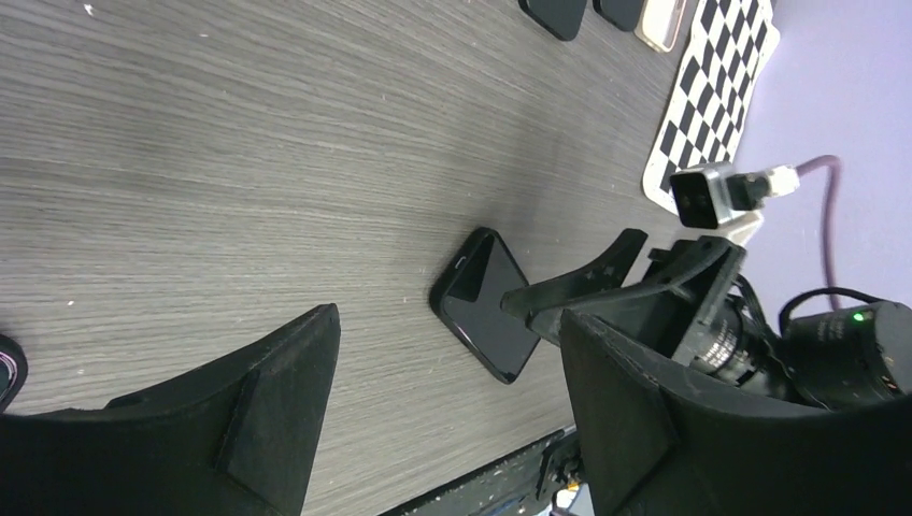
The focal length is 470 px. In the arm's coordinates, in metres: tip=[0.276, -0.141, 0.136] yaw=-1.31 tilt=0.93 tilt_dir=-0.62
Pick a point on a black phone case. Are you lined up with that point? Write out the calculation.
Black phone case: pixel (441, 287)
Going straight down, the gripper lands at: (270, 239)
Offset right in the image ≈ 0.115 m
Offset up in the image ≈ -0.059 m
Image right, in the arm's axes = (cos(yaw), sin(yaw)) = (cos(-1.31), sin(-1.31)) = (0.258, -0.966)
Image up, in the arm's axes = (-sin(yaw), cos(yaw)) = (0.966, 0.258)
Move = offset right × image right + offset up × image up = 0.115 × (0.258, -0.966) + (-0.059) × (0.966, 0.258) = (-0.027, -0.126) m
New position = tip + move = (0.276, -0.141) + (-0.027, -0.126) = (0.249, -0.267) m
Distance to move = √((-0.027)² + (-0.126)²) = 0.129 m
Lined up (within 0.02 m)? 0.129 ≥ 0.02, so no
